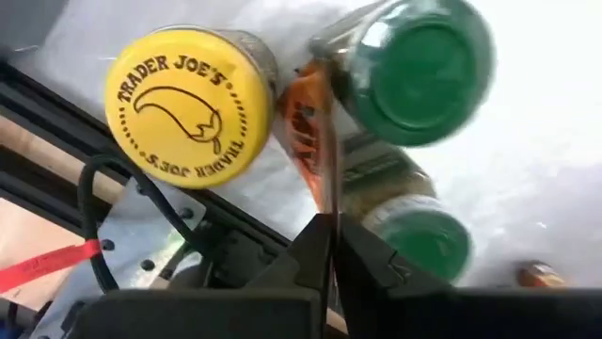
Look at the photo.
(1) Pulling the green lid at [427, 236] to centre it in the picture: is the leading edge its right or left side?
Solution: left
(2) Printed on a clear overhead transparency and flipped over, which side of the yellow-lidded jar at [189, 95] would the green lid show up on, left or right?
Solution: left
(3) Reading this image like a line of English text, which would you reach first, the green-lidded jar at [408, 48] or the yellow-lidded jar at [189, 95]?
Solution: the yellow-lidded jar
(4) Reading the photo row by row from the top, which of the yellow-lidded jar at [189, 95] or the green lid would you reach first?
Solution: the yellow-lidded jar
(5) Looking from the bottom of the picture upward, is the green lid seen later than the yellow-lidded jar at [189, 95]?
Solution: no
